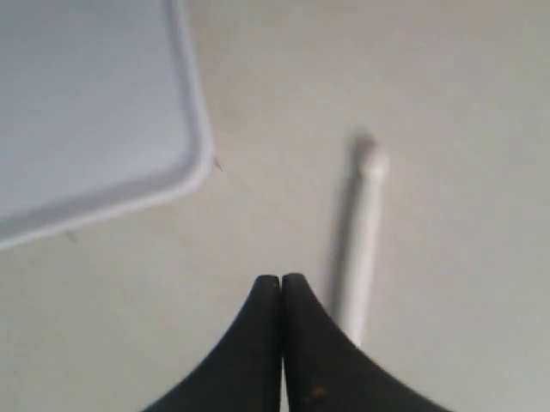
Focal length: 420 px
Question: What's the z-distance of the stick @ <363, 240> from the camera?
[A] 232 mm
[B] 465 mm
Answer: A

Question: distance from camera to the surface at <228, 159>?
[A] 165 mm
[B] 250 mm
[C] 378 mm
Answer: B

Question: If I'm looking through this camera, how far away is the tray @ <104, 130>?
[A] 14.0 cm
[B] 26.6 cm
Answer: B

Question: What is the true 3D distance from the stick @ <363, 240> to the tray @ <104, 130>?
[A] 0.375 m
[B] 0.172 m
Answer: B

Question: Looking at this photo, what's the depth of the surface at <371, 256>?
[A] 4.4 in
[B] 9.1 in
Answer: B

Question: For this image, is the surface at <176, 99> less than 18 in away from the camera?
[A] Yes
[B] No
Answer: A

